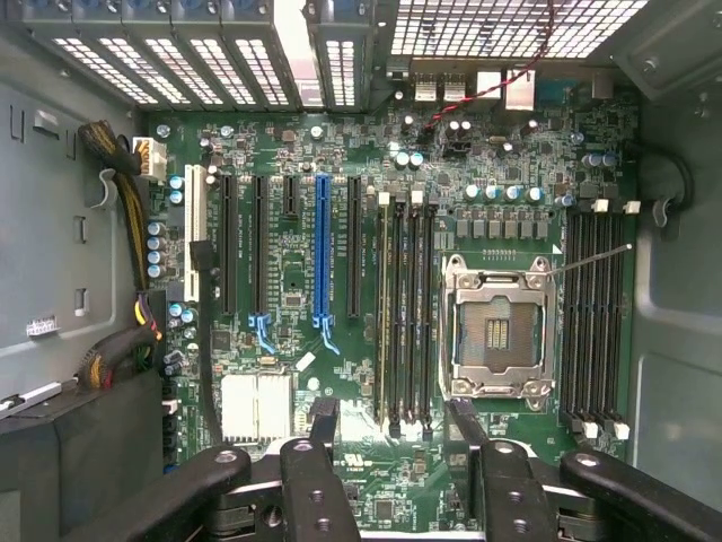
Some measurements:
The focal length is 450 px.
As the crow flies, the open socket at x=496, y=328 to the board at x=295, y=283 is 136 mm.
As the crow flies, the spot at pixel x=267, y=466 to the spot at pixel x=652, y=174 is 297 mm.
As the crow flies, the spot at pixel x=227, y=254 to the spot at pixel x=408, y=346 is 132 mm.
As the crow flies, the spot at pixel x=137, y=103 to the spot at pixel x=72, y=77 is 53 mm.
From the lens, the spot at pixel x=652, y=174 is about 280 mm away.
